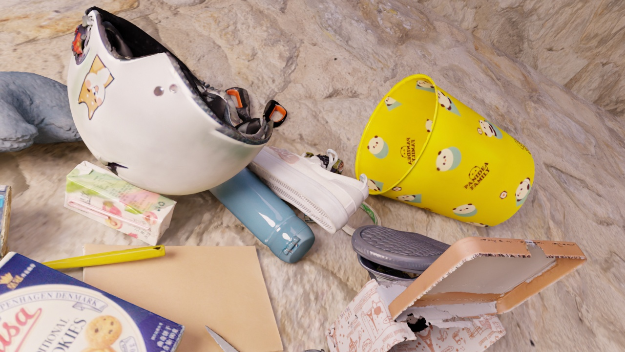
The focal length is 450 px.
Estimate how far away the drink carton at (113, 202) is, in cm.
54.4
